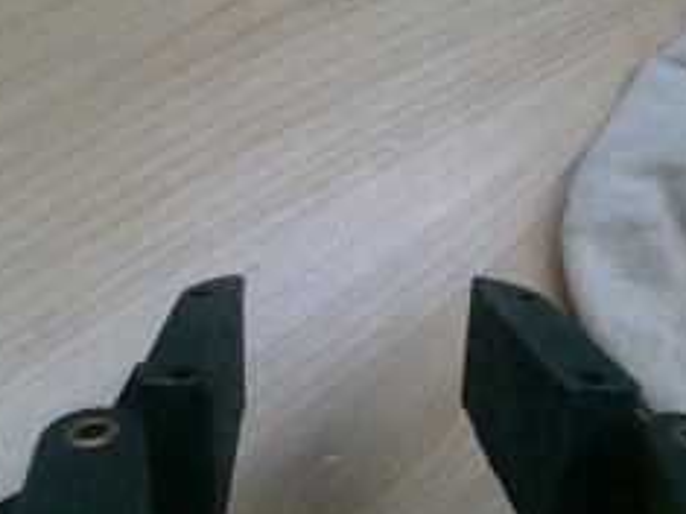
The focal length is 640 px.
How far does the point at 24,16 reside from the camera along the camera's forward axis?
0.191 metres

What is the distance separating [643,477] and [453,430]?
0.070 m

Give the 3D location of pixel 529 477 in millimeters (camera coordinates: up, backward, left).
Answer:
(-28, -81, -24)

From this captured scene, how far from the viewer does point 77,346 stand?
0.137 m

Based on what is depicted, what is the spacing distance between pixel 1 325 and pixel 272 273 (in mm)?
63

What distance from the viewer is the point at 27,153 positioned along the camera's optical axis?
0.536 ft

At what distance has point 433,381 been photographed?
14.2 centimetres

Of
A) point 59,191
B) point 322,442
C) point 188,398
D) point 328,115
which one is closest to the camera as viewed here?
point 188,398

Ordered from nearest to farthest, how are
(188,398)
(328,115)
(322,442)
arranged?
(188,398) → (322,442) → (328,115)

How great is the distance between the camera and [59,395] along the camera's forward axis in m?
0.131

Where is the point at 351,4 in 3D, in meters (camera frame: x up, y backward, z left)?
(0.080, -0.207, -0.002)

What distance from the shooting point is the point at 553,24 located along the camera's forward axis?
0.210 m

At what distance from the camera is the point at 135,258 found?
0.493ft

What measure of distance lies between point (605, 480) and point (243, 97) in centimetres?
14.1

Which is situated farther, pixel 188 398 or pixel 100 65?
pixel 100 65

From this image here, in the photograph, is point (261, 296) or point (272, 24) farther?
point (272, 24)

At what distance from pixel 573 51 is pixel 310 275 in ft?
0.379

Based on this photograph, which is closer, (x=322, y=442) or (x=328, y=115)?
(x=322, y=442)

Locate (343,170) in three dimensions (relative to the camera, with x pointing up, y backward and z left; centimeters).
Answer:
(2.3, -17.1, 0.0)

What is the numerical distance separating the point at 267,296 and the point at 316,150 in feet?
0.152

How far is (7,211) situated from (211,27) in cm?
8.4

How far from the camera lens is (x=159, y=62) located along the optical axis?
18.5cm

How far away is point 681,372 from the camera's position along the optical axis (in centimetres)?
14.4
